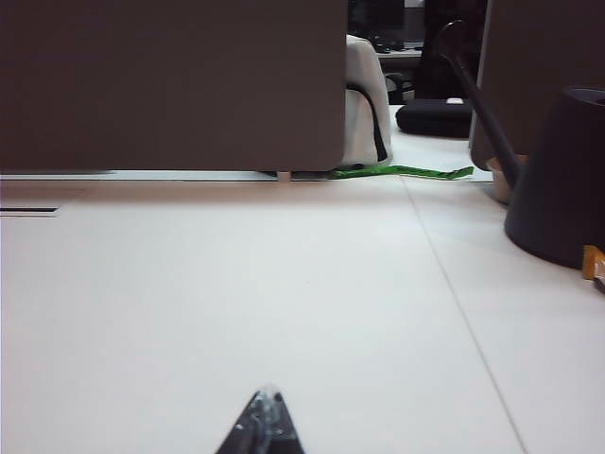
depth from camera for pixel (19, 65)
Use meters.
0.645 m
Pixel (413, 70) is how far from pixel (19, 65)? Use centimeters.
345.7 cm
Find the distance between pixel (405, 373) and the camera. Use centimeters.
32.7 cm
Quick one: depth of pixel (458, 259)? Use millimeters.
481 mm
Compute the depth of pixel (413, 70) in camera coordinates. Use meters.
3.651 m
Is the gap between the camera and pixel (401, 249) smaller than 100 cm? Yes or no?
yes
